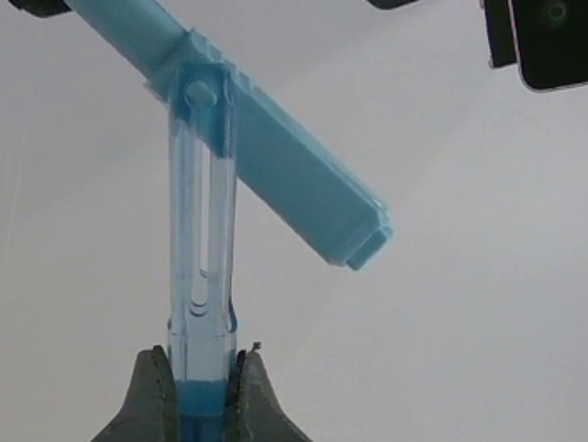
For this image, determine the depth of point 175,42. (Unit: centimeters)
11.4 centimeters or so.
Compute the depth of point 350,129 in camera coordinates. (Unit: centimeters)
80.4 centimeters, roughly.
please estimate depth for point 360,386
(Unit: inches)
Approximately 29.7 inches.
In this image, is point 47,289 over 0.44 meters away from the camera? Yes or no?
yes
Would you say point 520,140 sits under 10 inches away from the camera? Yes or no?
no
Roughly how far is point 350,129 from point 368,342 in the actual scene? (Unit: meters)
Looks like 0.231 meters.
